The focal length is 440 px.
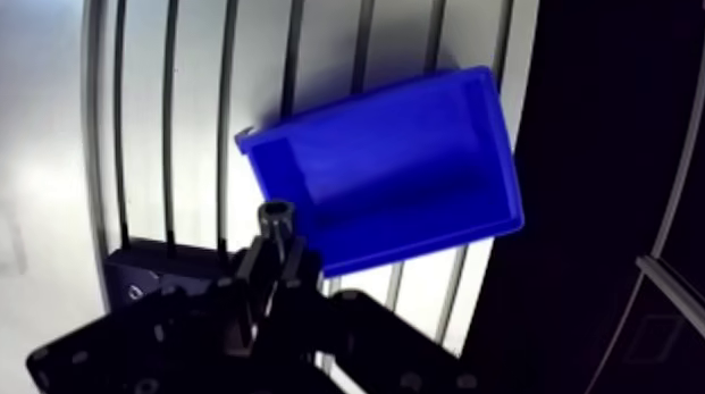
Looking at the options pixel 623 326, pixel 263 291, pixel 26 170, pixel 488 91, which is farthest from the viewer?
pixel 623 326

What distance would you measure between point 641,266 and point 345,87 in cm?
156.7

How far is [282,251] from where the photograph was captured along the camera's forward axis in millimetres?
166

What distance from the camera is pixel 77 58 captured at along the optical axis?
29.6 cm

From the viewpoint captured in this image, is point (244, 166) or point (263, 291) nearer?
point (263, 291)

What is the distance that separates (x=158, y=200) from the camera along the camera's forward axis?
0.349 meters

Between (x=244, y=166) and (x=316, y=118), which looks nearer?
(x=316, y=118)

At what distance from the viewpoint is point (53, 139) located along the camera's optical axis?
322 mm

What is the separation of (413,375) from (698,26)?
1660mm

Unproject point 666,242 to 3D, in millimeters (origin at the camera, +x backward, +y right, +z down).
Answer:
(-1317, 1182, 162)

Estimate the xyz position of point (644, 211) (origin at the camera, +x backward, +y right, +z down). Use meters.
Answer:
(-1.323, 1.059, 0.046)

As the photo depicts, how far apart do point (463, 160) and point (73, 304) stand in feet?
1.353

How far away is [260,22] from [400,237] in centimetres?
18.5

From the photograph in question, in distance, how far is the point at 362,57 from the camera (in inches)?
12.12

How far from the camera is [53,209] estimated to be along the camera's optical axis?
1.139 ft

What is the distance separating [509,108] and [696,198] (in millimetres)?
1444

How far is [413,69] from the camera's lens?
30.3 cm

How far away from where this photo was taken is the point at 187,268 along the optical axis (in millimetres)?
347

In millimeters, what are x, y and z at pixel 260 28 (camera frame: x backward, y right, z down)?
(-298, -68, -124)

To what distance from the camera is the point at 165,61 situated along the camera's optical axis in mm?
311

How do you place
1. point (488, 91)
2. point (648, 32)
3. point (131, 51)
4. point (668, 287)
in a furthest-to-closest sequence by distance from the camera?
point (668, 287)
point (648, 32)
point (131, 51)
point (488, 91)

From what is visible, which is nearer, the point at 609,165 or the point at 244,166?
the point at 244,166

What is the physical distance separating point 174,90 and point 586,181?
1.337 meters
